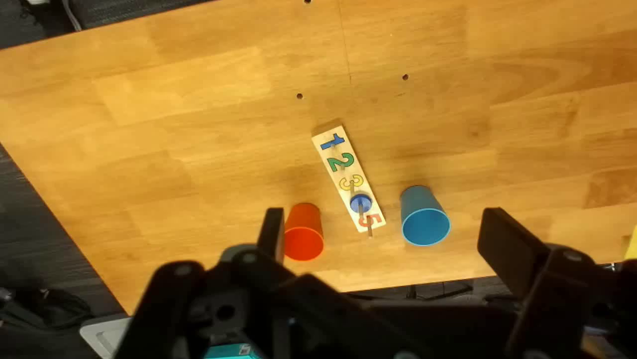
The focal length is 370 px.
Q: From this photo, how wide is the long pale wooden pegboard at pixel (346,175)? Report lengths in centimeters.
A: approximately 5.4 centimeters
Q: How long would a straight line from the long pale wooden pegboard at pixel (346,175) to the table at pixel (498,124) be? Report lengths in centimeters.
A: approximately 24.9 centimeters
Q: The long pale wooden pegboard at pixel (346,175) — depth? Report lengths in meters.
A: approximately 0.612 meters
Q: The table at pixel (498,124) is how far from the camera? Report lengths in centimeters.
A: approximately 56.6 centimeters
